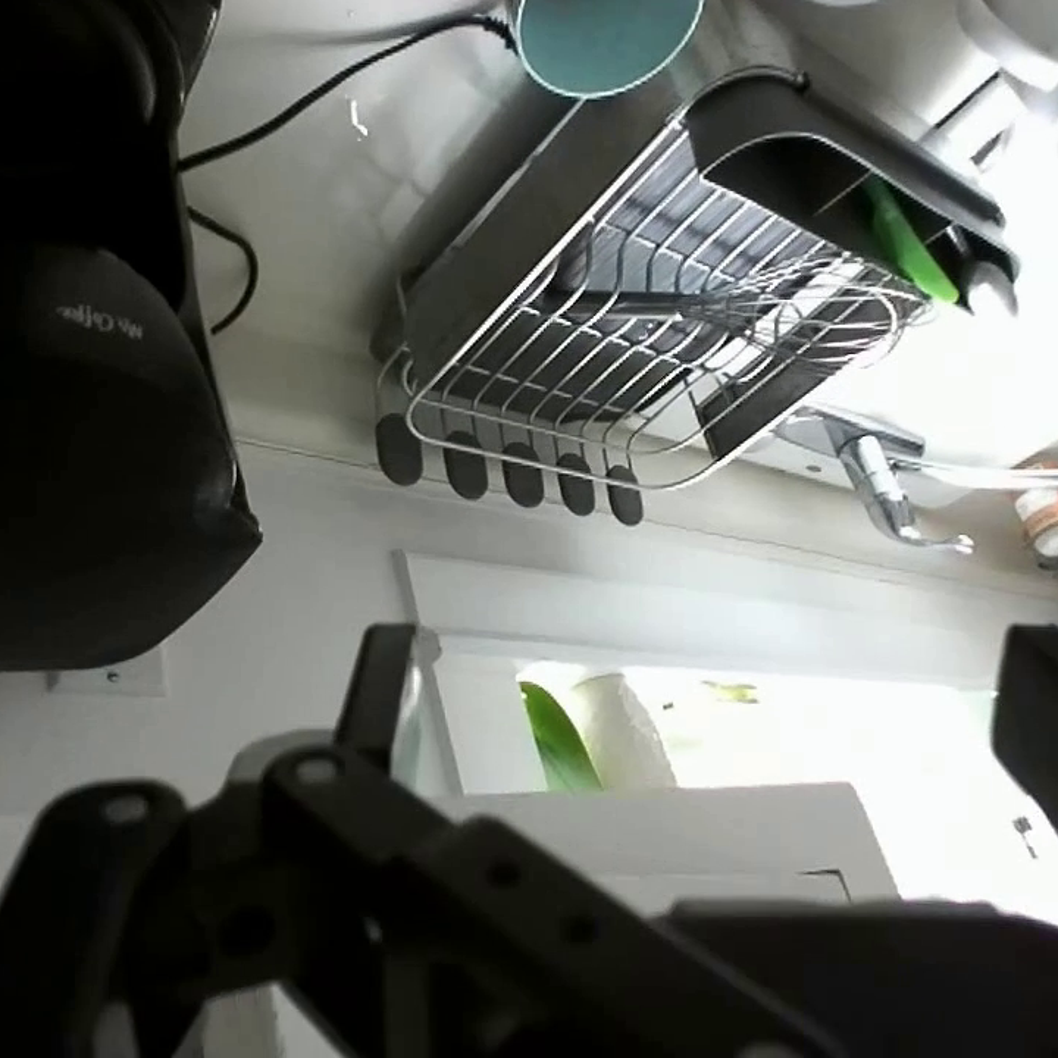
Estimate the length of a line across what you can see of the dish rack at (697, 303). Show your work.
True span ≈ 37.7 cm
Edge pixels: (420, 441), (887, 129)
Apparent span = √((887 − 420)² + (441 − 129)²) = 562 px
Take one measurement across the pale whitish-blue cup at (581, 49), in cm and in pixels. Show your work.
True span ≈ 7.8 cm
Edge pixels: (517, 49), (679, 49)
Apparent span = 679 − 517 = 162 px
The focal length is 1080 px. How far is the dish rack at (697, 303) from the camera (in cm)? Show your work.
Depth = focal length × true span ÷ apparent span = 1080 × 37.7 ÷ 562 = 72.4 cm
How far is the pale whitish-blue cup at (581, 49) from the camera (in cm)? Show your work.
Depth = focal length × true span ÷ apparent span = 1080 × 7.8 ÷ 162 = 52.0 cm
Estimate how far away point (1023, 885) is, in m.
1.210
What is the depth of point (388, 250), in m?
0.762
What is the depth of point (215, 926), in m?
0.111
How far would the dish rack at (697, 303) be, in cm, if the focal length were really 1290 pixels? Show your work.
Depth = focal length × true span ÷ apparent span = 1290 × 37.7 ÷ 562 = 86.5 cm
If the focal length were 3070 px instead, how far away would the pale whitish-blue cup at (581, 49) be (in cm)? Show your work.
Depth = focal length × true span ÷ apparent span = 3070 × 7.8 ÷ 162 = 147.8 cm
